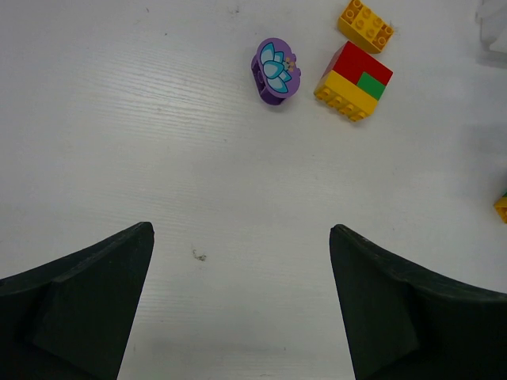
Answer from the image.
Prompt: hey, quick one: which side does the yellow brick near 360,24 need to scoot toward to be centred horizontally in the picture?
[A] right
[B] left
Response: B

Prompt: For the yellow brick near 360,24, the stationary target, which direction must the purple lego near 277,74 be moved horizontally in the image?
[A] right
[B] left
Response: A

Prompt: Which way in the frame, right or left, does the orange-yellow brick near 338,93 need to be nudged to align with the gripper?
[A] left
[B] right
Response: A

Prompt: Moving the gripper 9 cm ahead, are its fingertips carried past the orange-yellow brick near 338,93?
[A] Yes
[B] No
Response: B

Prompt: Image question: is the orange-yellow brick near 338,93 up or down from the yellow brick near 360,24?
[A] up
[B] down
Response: B

